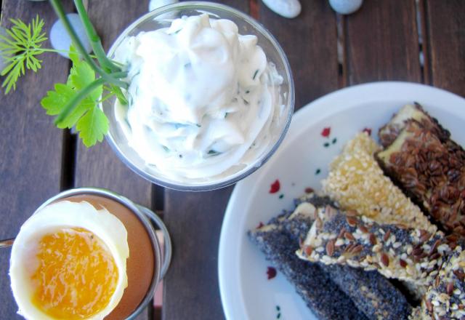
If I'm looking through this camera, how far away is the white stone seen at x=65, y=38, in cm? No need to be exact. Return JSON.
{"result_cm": 38}
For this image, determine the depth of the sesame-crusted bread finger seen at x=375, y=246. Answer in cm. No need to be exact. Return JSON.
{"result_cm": 36}
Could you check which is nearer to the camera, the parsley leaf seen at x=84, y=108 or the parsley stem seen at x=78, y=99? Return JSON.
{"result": "parsley stem"}
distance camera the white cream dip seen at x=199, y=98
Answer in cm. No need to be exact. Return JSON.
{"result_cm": 28}
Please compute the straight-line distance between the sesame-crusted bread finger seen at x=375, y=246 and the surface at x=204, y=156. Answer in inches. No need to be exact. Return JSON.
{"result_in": 4}
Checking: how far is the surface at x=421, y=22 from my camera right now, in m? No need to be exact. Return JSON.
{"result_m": 0.41}
